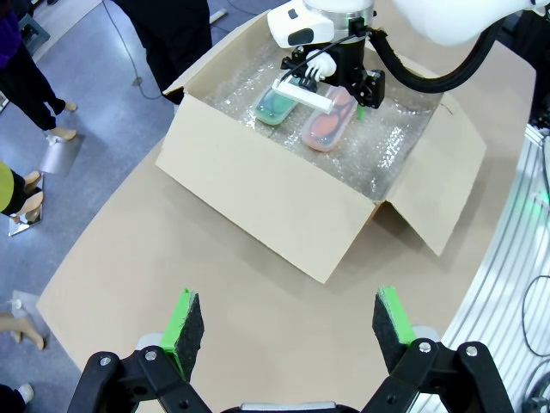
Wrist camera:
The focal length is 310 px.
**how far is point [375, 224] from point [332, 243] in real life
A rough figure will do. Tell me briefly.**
About 11 cm, straight-line.

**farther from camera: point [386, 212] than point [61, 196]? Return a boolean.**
False

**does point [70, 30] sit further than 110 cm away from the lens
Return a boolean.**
True

